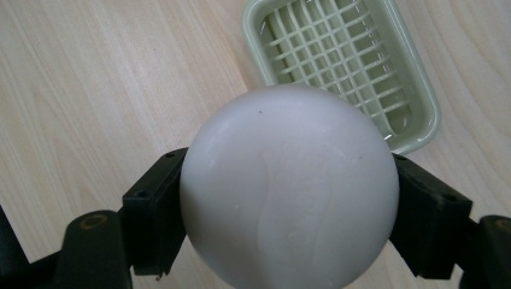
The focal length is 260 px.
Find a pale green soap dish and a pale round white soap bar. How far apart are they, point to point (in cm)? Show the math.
Pale green soap dish: pixel (329, 45), depth ~ 16.7 cm
Pale round white soap bar: pixel (289, 186), depth ~ 6.7 cm
Gap in the image plane ~ 8.4 cm
Depth gap = 16.7 - 6.7 = 10.0 cm
Straight-line distance = sqrt(gap in the image plane**2 + depth gap**2) = sqrt(8.4**2 + 10.0**2) = 13.1 cm
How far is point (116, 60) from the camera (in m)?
0.195
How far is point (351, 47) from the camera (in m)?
0.166
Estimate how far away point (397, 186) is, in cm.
7.5
